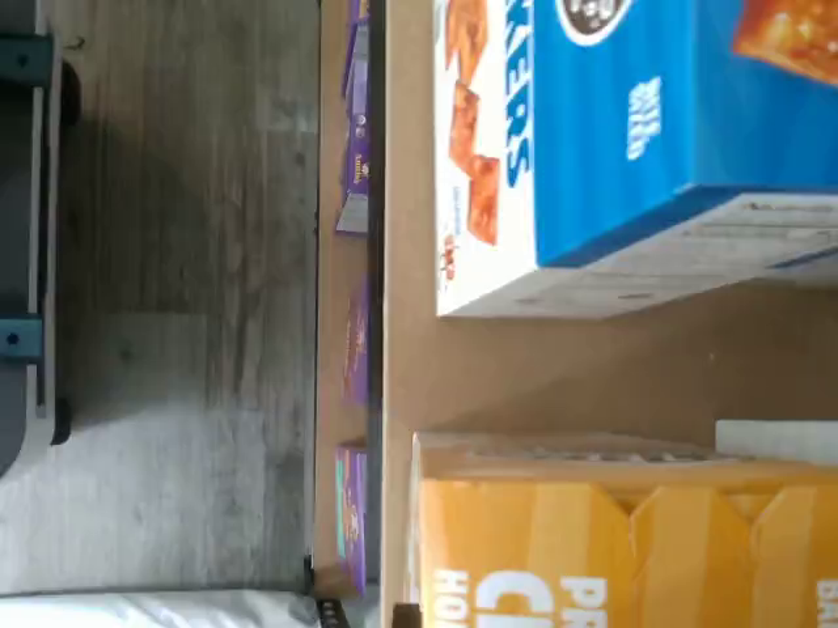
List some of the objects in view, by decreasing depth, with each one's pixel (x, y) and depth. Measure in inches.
purple chocolate box: [354, 212], 34.7 in
purple chocolate box: [356, 365], 32.8 in
purple chocolate box: [351, 462], 31.6 in
blue cracker box: [595, 158], 6.4 in

